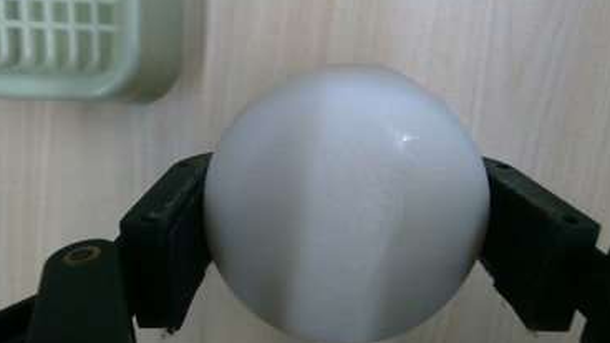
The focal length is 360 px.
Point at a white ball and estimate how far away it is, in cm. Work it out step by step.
Position in the image: (347, 194)
Opposite edges: (245, 305), (444, 106)
Size in the image = √((444 − 245)² + (305 − 106)²) = 281 px
Actual size ≈ 6.2 cm
Distance = focal length × actual size ÷ size in the image = 360 × 6.2 ÷ 281 = 7.9 cm
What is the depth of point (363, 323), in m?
0.078
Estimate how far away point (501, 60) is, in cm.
14.6
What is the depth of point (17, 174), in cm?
15.8
